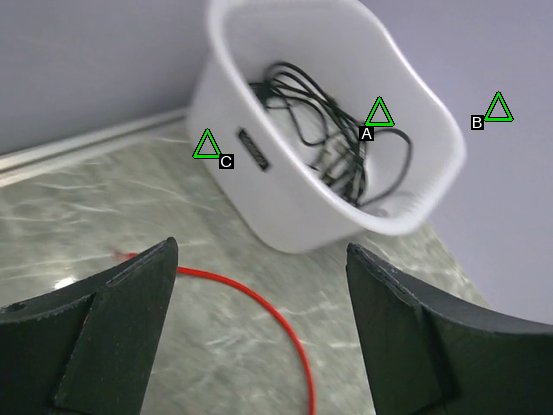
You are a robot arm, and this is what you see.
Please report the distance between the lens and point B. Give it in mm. 480
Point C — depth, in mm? 364
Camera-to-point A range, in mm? 542
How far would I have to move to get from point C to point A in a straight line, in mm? 312
